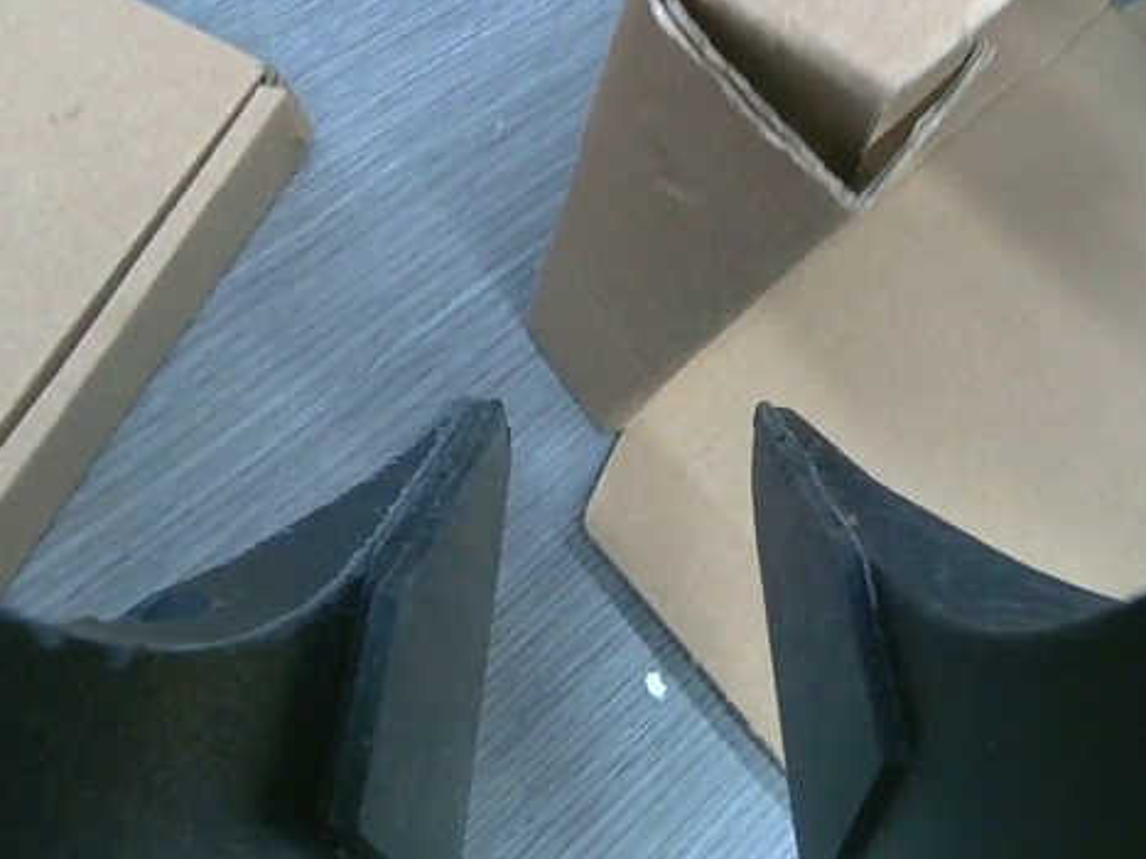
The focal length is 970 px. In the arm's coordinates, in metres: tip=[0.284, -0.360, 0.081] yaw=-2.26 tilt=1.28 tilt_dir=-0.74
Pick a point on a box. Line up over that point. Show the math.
Box: at (1115, 310)
Where the gripper would land: (584, 511)
Gap right in the picture ≈ 0.135 m
Gap up in the picture ≈ 0.056 m
Picture right, in the arm's axes = (cos(yaw), sin(yaw)) = (cos(-2.26), sin(-2.26)) = (-0.636, -0.772)
Picture up, in the arm's axes = (-sin(yaw), cos(yaw)) = (0.772, -0.636)
Move = gap right · picture right + gap up · picture up = 0.135 · (-0.636, -0.772) + 0.056 · (0.772, -0.636) = (-0.043, -0.140) m
New position = tip + move = (0.284, -0.360) + (-0.043, -0.140) = (0.241, -0.500) m
Length of the move = √((-0.043)² + (-0.140)²) = 0.146 m
Lined up before moving (within 0.02 m)? 0.146 ≥ 0.02, so no
